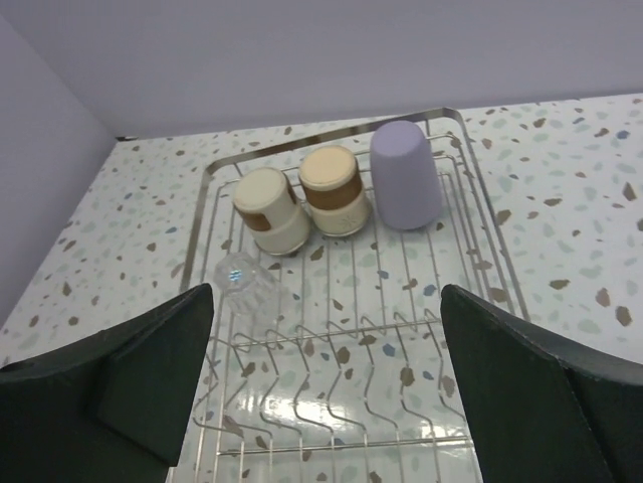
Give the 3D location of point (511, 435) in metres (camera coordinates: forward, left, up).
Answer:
(0.092, -0.043, -0.044)

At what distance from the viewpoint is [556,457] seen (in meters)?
0.07

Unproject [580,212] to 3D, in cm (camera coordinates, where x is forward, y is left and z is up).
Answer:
(44.3, -28.4, 3.9)

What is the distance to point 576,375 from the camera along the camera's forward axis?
2.69 inches

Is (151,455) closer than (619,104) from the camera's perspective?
Yes

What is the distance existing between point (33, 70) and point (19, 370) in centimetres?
81.4

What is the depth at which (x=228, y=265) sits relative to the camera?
41.1cm

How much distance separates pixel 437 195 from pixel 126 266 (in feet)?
1.51

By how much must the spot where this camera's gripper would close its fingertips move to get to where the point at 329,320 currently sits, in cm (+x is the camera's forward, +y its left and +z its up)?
(30.6, -0.1, -6.6)

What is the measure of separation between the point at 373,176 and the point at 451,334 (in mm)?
310

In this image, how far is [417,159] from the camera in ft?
1.27

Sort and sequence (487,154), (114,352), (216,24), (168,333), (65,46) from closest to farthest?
(114,352), (168,333), (487,154), (216,24), (65,46)

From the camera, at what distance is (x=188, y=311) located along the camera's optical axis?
124mm

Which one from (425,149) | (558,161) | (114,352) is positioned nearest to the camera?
(114,352)

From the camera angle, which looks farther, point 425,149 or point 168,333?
point 425,149

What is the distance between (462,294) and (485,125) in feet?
1.62

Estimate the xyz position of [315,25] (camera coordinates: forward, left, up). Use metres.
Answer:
(0.528, 0.018, 0.298)

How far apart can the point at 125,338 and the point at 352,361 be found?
0.35 m

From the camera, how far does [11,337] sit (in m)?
0.58

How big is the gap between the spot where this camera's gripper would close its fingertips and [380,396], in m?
0.28

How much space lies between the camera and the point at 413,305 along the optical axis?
17.22 inches

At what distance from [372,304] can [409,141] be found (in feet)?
0.60

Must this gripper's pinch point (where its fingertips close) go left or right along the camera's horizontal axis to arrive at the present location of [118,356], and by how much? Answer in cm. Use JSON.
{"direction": "left", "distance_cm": 4.3}

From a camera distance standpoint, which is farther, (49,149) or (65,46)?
(49,149)

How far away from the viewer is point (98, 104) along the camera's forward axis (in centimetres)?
74.4

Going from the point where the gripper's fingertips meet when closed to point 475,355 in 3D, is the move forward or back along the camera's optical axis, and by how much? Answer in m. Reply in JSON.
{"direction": "back", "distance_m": 0.035}

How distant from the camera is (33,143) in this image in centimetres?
66.8
